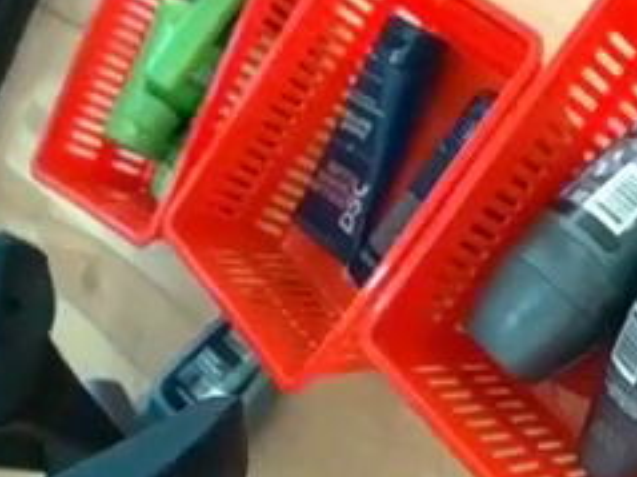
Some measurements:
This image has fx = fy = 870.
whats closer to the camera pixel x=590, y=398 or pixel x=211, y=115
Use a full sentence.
From the camera's viewpoint, the closer of pixel x=590, y=398 and pixel x=211, y=115 is pixel x=590, y=398.
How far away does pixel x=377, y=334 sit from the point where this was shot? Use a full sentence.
Relative to the camera, pixel x=377, y=334 sits at a depth of 294 mm.
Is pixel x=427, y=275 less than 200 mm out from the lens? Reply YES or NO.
NO
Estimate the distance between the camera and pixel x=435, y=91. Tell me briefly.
The camera's distance to pixel x=435, y=91 comes out to 363 mm.
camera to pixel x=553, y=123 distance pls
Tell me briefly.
The camera sees pixel x=553, y=123 at a depth of 283 mm.
